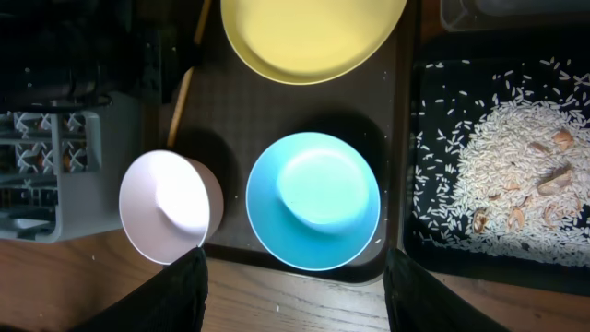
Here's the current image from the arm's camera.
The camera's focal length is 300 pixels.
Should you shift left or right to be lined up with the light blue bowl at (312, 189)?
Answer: right
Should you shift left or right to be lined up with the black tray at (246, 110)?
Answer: left
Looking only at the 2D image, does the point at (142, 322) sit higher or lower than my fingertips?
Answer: lower
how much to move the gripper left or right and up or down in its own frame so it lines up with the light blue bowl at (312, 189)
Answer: right by 18 millimetres and down by 76 millimetres
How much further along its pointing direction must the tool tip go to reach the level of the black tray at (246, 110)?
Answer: roughly 248 millimetres
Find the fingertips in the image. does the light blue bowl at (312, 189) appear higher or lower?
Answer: higher
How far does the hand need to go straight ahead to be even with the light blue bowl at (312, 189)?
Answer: roughly 190 millimetres
